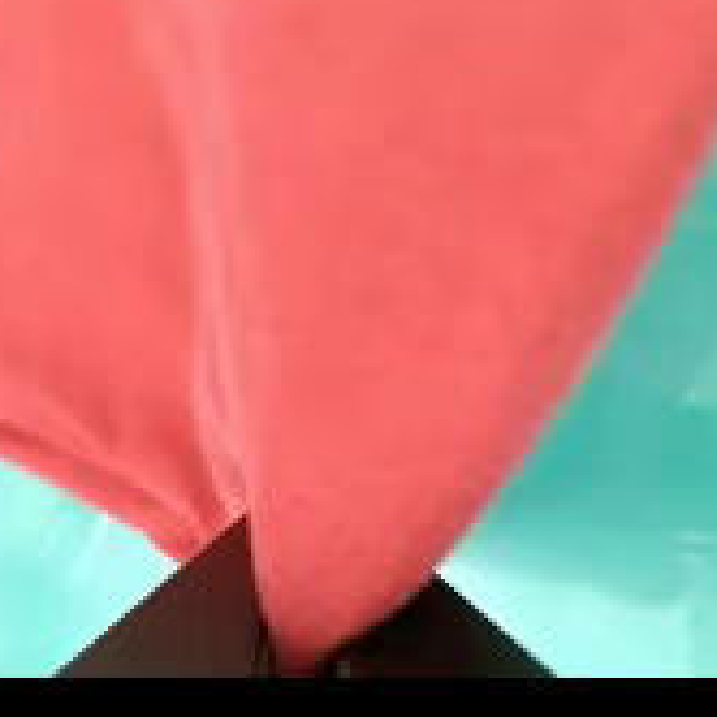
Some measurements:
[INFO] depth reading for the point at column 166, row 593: 12.3 cm.
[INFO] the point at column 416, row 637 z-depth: 11.5 cm.
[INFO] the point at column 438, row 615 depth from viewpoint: 12.0 cm.
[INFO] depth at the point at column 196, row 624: 11.5 cm.
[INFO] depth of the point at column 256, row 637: 11.7 cm.
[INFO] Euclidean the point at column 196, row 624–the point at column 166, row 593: 1.0 cm.
